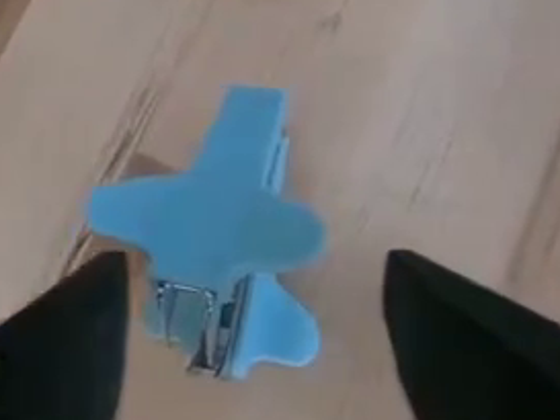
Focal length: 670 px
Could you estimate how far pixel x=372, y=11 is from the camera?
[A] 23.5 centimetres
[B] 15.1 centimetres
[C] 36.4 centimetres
[B]
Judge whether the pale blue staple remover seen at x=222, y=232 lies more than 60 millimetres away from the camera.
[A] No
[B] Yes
[B]
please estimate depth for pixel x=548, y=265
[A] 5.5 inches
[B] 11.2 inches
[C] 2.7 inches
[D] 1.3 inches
[A]
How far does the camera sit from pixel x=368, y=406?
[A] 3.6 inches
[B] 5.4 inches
[B]
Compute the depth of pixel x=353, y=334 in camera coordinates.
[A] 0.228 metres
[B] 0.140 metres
[B]
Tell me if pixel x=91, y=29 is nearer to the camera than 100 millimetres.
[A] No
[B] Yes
[A]
